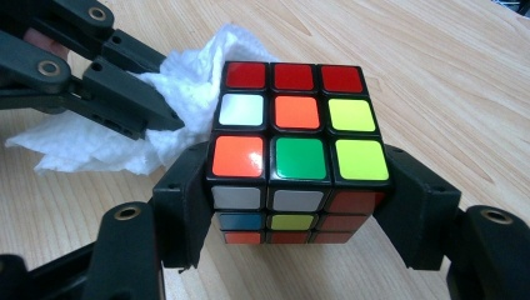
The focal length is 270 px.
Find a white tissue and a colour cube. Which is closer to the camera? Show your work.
White tissue: at (80, 146), depth ≈ 10.1 cm
Colour cube: at (299, 179), depth ≈ 7.3 cm
Comparison: 7.3 < 10.1
Closer to the camera: colour cube
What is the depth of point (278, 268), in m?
0.138
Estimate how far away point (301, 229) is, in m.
0.097
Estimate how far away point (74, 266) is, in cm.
5.8
